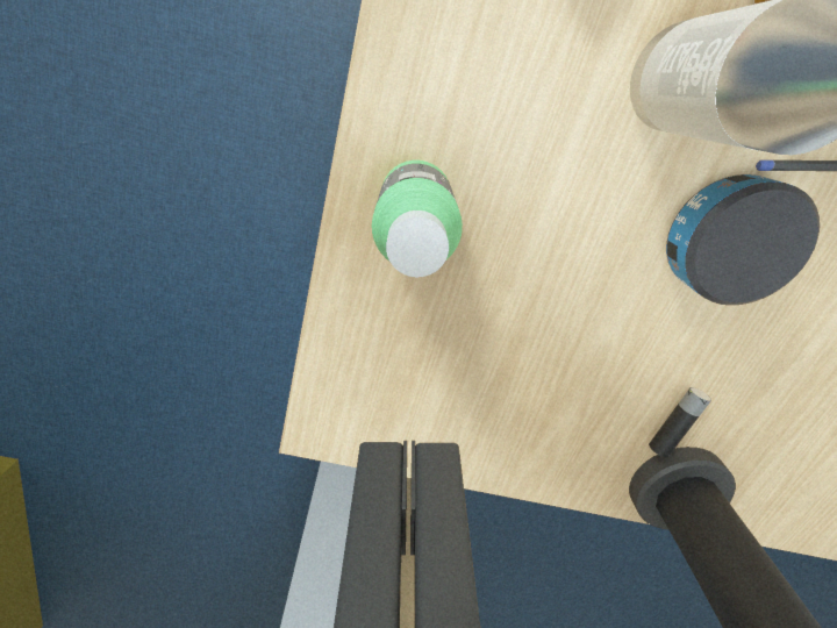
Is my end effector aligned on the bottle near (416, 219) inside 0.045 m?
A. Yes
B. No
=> A
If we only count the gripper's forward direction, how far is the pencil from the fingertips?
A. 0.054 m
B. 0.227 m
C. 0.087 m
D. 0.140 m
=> B
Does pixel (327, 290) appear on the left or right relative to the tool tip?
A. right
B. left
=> B
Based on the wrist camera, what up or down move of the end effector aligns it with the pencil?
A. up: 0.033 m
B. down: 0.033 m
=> A
